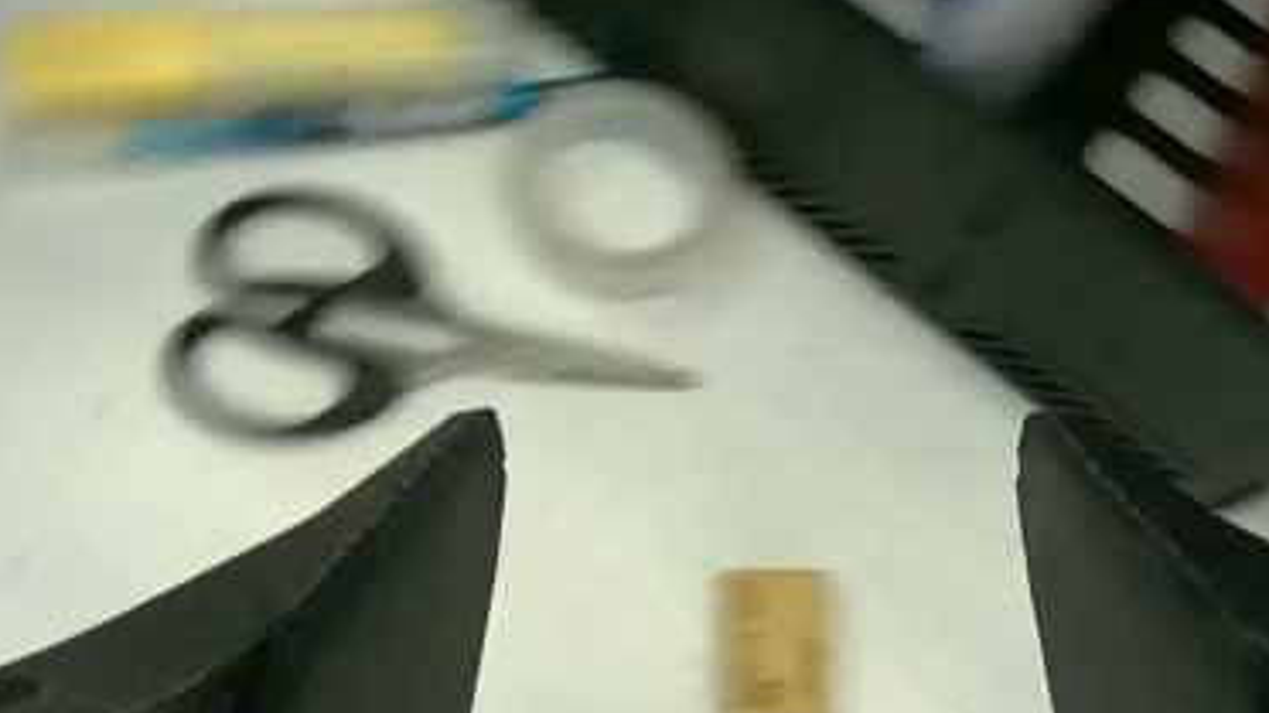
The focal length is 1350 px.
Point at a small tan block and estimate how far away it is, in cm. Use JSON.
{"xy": [776, 643], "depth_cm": 29.0}
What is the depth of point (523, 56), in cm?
33.2
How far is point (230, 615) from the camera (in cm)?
8.9
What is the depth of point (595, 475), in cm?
30.3
